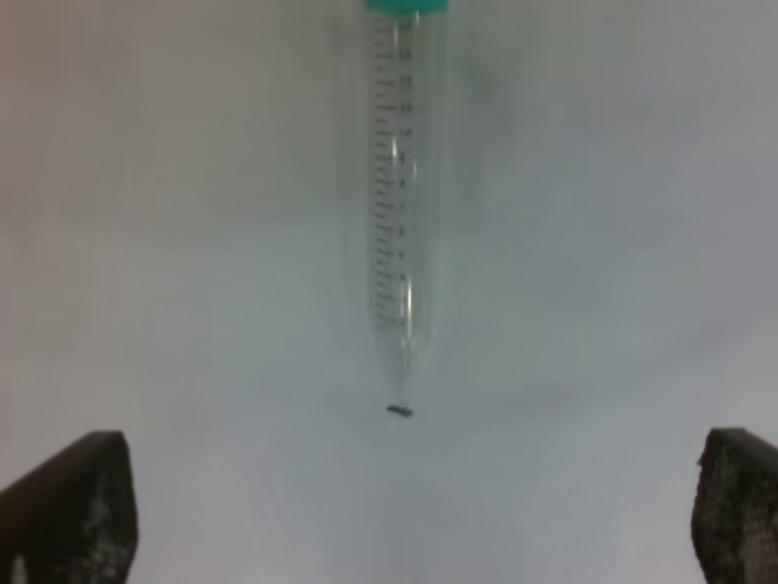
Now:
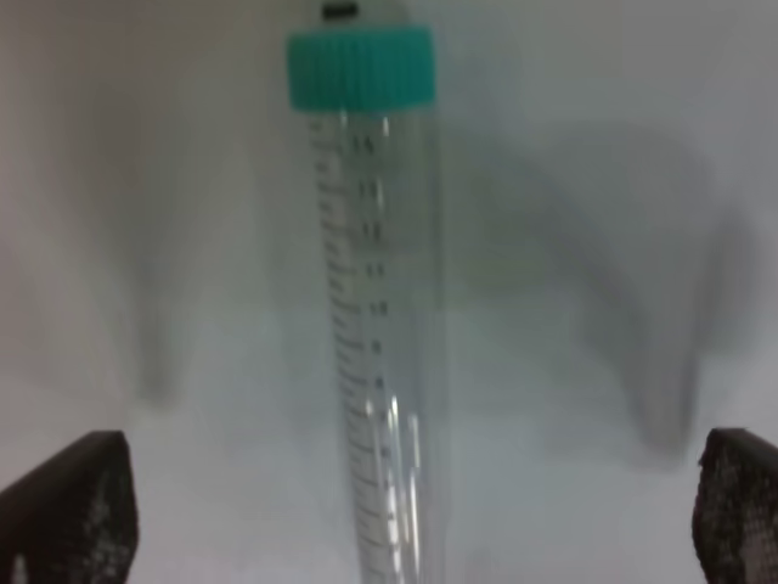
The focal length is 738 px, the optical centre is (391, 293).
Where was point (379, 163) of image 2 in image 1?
[413, 66]
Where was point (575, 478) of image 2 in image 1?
[519, 287]
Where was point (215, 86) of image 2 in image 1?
[319, 13]
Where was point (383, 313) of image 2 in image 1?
[407, 163]
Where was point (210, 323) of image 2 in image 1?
[298, 164]
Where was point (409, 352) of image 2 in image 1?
[421, 191]
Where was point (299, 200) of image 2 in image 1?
[362, 88]
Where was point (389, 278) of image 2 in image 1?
[413, 140]
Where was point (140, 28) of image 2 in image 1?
out of view
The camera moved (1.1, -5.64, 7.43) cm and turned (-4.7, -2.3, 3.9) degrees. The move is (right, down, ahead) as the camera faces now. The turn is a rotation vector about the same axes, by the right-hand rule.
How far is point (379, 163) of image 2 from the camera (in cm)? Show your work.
Match in image 1: (413, 66)
Lens distortion: small
Corrected for the turn = (413, 66) rotated by (4.7, 2.3, -3.9) degrees = (426, -5)
Disparity in y = -5 - 163 = -168 px
Pixels from centre = -5 - 293 = -298 px
Depth = (focal length * move down - pixels from centre * move ahead) / disparity = (738 * (-5.64) - (-298) * 7.43) / (-168) = (-4162.32 - (-2214.14)) / (-168) = -1948.18 / (-168) = 11.6 cm
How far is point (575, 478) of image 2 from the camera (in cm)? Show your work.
Match in image 1: (519, 287)
Lens distortion: small
Corrected for the turn = (519, 287) rotated by (4.7, 2.3, -3.9) degrees = (548, 216)
Disparity in y = 216 - 478 = -262 px
Pixels from centre = 216 - 293 = -77 px
Depth = (focal length * move down - pixels from centre * move ahead) / disparity = (738 * (-5.64) - (-77) * 7.43) / (-262) = (-4162.32 - (-572.11)) / (-262) = -3590.21 / (-262) = 13.7 cm
